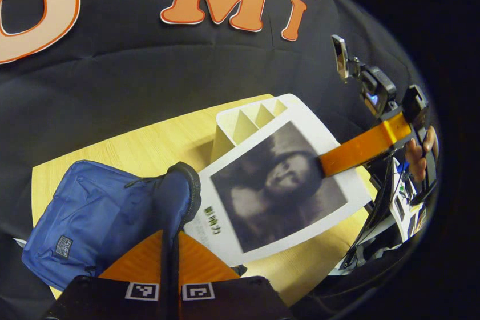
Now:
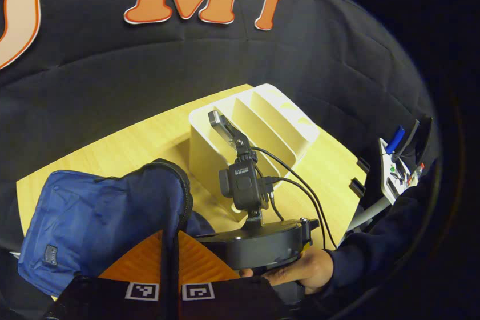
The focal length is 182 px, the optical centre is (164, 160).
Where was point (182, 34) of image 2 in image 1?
[213, 38]
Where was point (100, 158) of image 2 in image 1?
[120, 152]
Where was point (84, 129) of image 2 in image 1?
[109, 122]
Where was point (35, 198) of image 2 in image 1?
[51, 185]
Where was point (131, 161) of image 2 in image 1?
[151, 158]
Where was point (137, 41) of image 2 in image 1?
[170, 40]
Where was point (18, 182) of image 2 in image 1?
[35, 168]
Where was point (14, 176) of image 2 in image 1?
[32, 161]
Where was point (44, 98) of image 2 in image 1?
[74, 87]
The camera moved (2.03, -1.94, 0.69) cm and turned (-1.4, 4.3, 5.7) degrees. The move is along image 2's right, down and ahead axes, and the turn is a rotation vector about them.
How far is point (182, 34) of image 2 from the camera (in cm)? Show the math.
In image 1: (213, 38)
Lens distortion: too large to triangulate
Depth ≈ 38.0 cm
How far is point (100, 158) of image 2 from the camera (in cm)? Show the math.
In image 1: (120, 152)
Lens distortion: small
With the camera's turn undone = (120, 152) rotated by (1.4, -4.3, -5.7) degrees = (104, 153)
Parallax in y = 153 - 158 = -5 px, too small to triangulate
Depth ≈ 54.7 cm
